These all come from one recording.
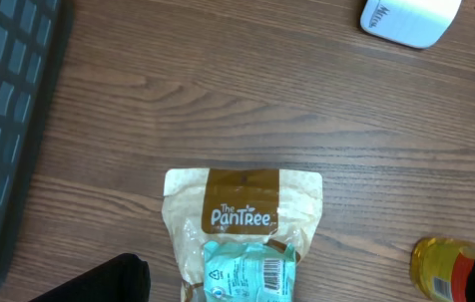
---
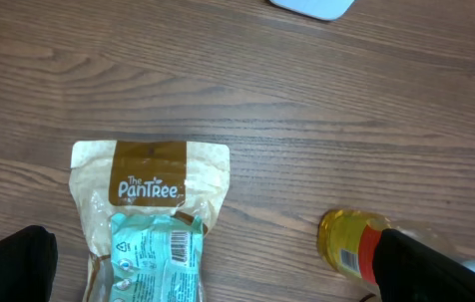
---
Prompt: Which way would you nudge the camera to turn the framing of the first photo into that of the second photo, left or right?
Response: right

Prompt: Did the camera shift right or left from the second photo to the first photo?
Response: left

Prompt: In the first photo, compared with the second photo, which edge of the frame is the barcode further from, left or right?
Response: left

